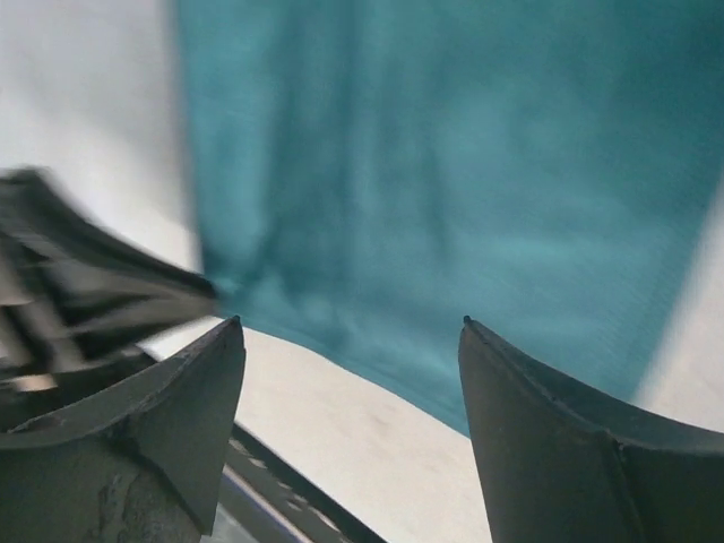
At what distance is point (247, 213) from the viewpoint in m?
0.281

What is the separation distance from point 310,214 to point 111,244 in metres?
0.111

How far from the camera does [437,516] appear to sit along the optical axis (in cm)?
29.2

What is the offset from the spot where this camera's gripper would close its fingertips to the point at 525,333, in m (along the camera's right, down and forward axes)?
(0.072, 0.009, 0.055)

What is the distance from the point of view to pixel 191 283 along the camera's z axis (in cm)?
27.6

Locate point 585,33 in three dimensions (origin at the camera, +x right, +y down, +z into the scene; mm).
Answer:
(69, -74, 151)

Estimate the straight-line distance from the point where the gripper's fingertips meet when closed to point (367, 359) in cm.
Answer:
12.0

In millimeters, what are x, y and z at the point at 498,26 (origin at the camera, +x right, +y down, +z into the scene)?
(46, -83, 164)

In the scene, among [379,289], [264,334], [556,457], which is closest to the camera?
[556,457]

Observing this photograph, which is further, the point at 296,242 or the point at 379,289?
the point at 296,242

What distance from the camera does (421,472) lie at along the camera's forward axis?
285 mm

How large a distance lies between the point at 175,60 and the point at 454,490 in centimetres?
28.8

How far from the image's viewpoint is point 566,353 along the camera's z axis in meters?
0.197

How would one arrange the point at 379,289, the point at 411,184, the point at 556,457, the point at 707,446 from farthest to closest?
the point at 379,289
the point at 411,184
the point at 556,457
the point at 707,446

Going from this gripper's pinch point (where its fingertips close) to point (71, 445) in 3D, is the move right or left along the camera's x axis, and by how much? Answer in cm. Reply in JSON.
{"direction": "left", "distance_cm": 3.2}

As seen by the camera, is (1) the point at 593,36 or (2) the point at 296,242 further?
(2) the point at 296,242

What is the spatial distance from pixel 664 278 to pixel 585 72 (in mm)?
73

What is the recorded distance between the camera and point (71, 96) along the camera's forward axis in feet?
1.179

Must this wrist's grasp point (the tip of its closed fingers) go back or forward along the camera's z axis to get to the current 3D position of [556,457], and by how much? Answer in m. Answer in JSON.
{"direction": "back", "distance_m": 0.071}

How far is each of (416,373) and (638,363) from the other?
0.337ft

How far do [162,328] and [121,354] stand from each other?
0.025 m

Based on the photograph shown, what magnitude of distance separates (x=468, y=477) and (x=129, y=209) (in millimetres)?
306

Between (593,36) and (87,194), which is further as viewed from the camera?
(87,194)

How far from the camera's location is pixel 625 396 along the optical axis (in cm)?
18.9

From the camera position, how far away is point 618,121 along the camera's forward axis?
155mm

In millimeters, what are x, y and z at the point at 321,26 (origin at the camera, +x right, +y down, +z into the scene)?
(-17, -103, 205)

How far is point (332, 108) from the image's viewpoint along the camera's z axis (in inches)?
8.60
